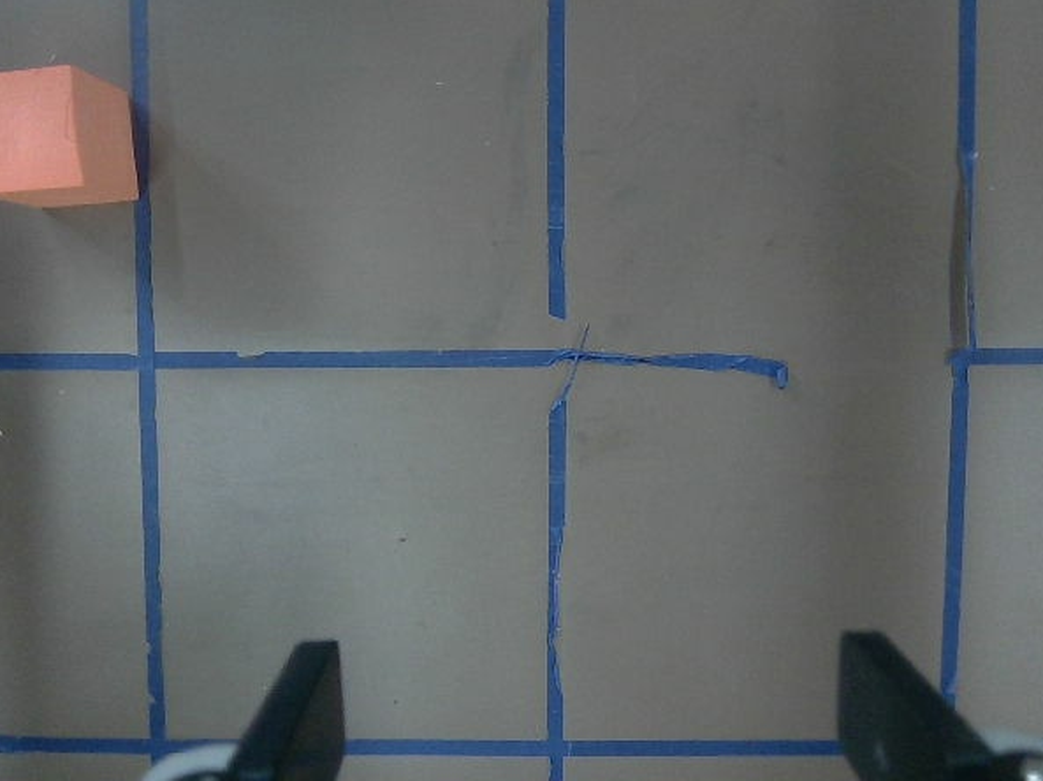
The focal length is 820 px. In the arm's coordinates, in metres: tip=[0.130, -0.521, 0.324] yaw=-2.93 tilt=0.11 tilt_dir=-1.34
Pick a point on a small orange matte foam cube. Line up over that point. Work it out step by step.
Small orange matte foam cube: at (50, 129)
Spot straight below the gripper: (551, 459)
Gap right in the image ≈ -0.255 m
Gap up in the image ≈ 0.184 m
Image right, in the arm's axes = (cos(yaw), sin(yaw)) = (cos(-2.93), sin(-2.93)) = (-0.978, -0.210)
Image up, in the arm's axes = (-sin(yaw), cos(yaw)) = (0.210, -0.978)
Move = gap right * image right + gap up * image up = -0.255 * (-0.978, -0.210) + 0.184 * (0.210, -0.978) = (0.288, -0.126) m
Goal = tip + move = (0.130, -0.521) + (0.288, -0.126) = (0.418, -0.647) m
Distance to move = sqrt(0.288^2 + (-0.126)^2) = 0.314 m
Already lined up (within 0.02 m)? 0.314 >= 0.02, so no
